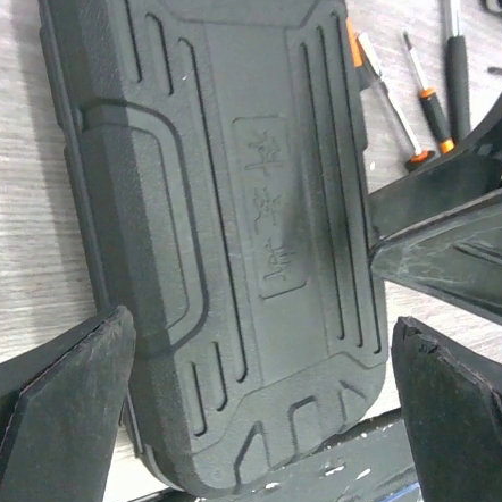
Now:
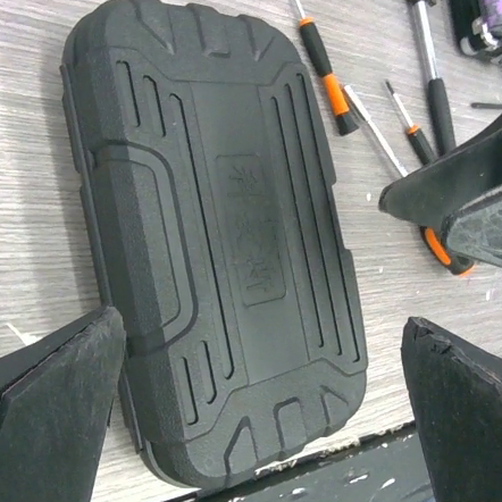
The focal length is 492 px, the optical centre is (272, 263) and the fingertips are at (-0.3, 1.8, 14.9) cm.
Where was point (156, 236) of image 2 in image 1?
[161, 220]
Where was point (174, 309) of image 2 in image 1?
[181, 308]
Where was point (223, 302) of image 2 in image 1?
[237, 296]
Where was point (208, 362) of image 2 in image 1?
[219, 366]
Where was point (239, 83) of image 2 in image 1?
[262, 25]
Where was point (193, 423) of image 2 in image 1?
[201, 433]
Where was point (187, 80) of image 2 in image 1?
[201, 19]
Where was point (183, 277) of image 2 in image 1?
[192, 269]
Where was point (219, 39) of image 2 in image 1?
out of view
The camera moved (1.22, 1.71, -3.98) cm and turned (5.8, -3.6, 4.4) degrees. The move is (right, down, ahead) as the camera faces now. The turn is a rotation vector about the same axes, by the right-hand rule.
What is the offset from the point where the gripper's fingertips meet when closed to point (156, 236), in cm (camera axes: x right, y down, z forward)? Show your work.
Same point in image 1: (161, 220)
Lens distortion: small
Corrected for the turn = (161, 220) rotated by (-5.8, 3.6, -4.4) degrees = (192, 277)
Shift in y = 277 - 236 = 41 px
Pixels from centre = 277 - 263 = 14 px
Depth = (focal length * move down - pixels from centre * move ahead) / shift = (492 * 1.71 - 14 * (-3.98)) / 41 = (841.32 - (-55.72)) / 41 = 897.04 / 41 = 21.9 cm
Right of the camera = (x - centre x) * depth / focal length = (156 - 272) * 21.9 / 492 = -5.2 cm
Down from the camera = (y - centre y) * depth / focal length = (236 - 263) * 21.9 / 492 = -1.2 cm
Offset = (right, down, depth) - fingertips = (-5.2, -1.2, 21.9) - (-0.3, 1.8, 14.9) = (-4.9, -3.0, 7.0) cm
Would closing now pinch that exact spot? no
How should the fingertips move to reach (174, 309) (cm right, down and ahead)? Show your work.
Same point in image 1: (181, 308)
Lens distortion: small
Corrected for the turn = (181, 308) rotated by (-5.8, 3.6, -4.4) degrees = (217, 364)
Shift in y = 364 - 309 = 55 px
Pixels from centre = 364 - 263 = 101 px
Depth = (focal length * move down - pixels from centre * move ahead) / shift = (492 * 1.71 - 101 * (-3.98)) / 55 = (841.32 - (-401.98)) / 55 = 1243.3 / 55 = 22.6 cm
Right of the camera = (x - centre x) * depth / focal length = (174 - 272) * 22.6 / 492 = -4.5 cm
Down from the camera = (y - centre y) * depth / focal length = (309 - 263) * 22.6 / 492 = 2.1 cm
Offset = (right, down, depth) - fingertips = (-4.5, 2.1, 22.6) - (-0.3, 1.8, 14.9) = (-4.2, 0.3, 7.7) cm
Would closing now pinch that exact spot? no
